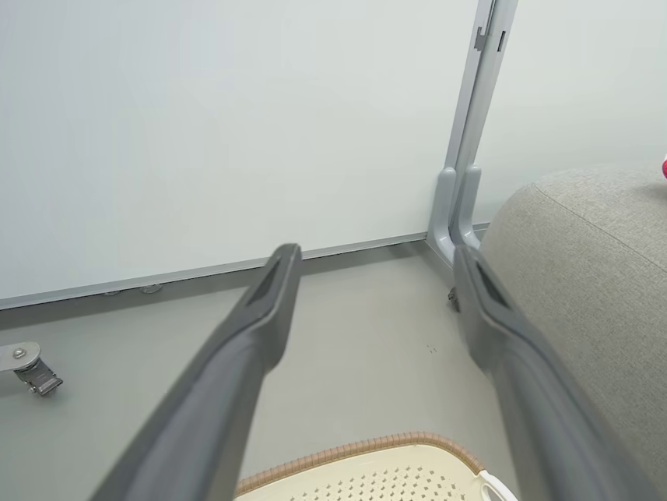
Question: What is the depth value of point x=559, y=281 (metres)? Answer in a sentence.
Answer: Seen from the camera, point x=559, y=281 lies at a depth of 0.450 metres.

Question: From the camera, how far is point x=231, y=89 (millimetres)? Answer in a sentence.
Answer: From the lens, point x=231, y=89 is about 564 millimetres away.

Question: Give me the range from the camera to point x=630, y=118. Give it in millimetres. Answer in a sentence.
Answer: Point x=630, y=118 lies at roughly 872 millimetres from the camera.

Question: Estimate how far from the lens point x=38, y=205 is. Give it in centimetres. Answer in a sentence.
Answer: The camera is separated from point x=38, y=205 by 57.0 centimetres.

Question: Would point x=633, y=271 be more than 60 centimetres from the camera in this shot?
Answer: No

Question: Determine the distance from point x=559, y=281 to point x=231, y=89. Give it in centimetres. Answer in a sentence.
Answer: Measured point to point, point x=559, y=281 and point x=231, y=89 are 52.2 centimetres apart.

